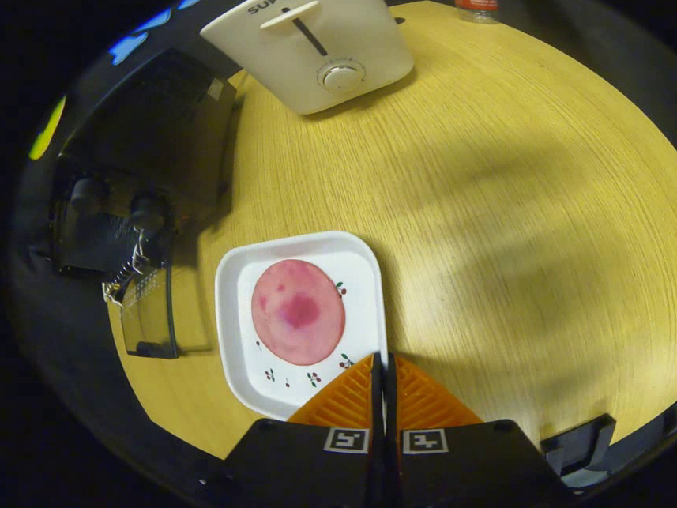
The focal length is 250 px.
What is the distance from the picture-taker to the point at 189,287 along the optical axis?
24.6cm

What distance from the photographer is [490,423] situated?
0.053 meters

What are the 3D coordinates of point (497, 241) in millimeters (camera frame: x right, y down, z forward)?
(87, -8, 122)

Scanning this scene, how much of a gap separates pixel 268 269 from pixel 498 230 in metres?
0.160

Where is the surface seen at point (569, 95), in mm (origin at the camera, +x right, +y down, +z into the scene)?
(183, -161, 100)

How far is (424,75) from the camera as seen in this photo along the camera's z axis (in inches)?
6.55

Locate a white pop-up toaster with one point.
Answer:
(312, 37)

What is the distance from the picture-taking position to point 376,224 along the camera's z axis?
6.23 inches

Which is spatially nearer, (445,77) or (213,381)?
(445,77)

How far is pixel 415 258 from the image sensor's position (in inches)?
5.64

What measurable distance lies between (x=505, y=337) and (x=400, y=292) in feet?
0.226

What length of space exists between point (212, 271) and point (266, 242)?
0.093 metres

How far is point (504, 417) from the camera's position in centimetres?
9.6

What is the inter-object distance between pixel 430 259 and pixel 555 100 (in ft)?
0.627

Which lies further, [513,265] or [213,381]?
[213,381]

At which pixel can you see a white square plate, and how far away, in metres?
(246,377), 0.184 metres

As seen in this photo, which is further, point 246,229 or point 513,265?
point 246,229

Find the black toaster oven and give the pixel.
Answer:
[144,140]

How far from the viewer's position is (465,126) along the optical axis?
142 mm

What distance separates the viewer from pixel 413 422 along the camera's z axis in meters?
0.072

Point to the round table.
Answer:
(527,203)
